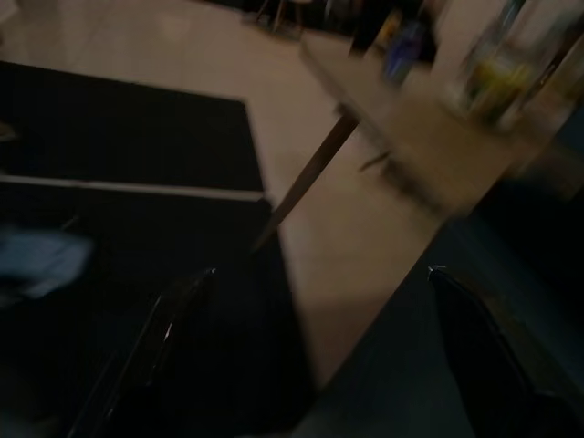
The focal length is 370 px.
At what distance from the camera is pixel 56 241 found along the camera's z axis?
91.0 centimetres

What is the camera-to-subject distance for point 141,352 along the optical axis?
0.238ft

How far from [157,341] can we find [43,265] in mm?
970

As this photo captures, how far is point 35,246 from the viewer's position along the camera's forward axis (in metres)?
0.89

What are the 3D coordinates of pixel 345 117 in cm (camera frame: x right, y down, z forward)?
(10.8, -20.0, 75.2)

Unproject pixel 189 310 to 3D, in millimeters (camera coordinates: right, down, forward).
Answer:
(-25, 23, 89)

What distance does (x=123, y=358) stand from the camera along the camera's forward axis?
71 mm

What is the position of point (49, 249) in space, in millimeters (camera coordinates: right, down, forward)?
(-586, 82, 891)

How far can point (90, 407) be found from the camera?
0.06m

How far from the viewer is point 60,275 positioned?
867mm

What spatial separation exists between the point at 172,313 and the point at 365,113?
62.0 cm

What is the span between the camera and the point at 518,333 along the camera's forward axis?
7.6 centimetres

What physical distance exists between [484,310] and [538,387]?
0.063ft

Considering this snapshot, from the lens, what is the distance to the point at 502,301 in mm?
85

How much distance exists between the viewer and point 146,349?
0.241 ft

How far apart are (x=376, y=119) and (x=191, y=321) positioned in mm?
605

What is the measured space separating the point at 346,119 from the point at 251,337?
0.57m
